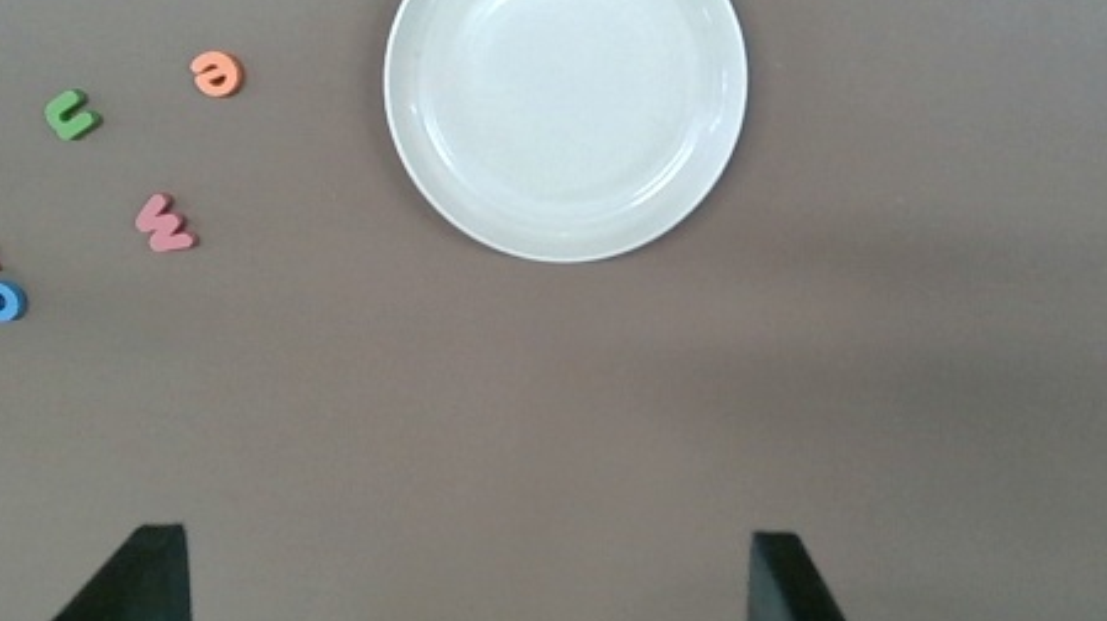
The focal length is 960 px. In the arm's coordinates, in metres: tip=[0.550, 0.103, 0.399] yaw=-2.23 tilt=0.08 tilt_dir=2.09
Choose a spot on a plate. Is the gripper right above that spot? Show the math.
Plate: pixel (565, 85)
Spot straight below the gripper: (536, 180)
Offset right in the image ~ 0.018 m
Offset up in the image ~ 0.055 m
Image right, in the arm's axes = (cos(yaw), sin(yaw)) = (cos(-2.23), sin(-2.23)) = (-0.612, -0.790)
Image up, in the arm's axes = (-sin(yaw), cos(yaw)) = (0.790, -0.612)
Move = offset right * image right + offset up * image up = 0.018 * (-0.612, -0.790) + 0.055 * (0.790, -0.612) = (0.032, -0.048) m
Target = tip + move = (0.550, 0.103) + (0.032, -0.048) = (0.582, 0.055) m
Length of the move = sqrt(0.032**2 + (-0.048)**2) = 0.058 m
Lined up (within 0.02 m)? 0.058 >= 0.02, so no
